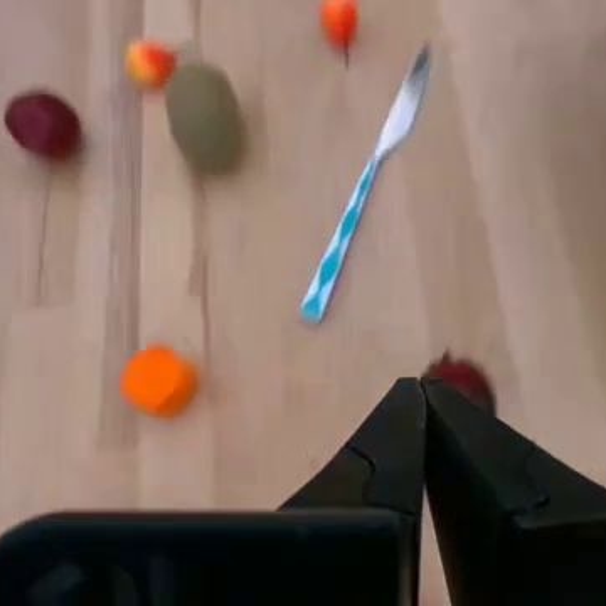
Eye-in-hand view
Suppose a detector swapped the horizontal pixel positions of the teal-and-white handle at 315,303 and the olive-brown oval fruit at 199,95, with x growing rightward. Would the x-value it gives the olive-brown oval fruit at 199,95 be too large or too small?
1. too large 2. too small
1

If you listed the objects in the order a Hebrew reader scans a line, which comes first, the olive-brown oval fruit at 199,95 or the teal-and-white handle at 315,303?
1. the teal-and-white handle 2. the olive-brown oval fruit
1

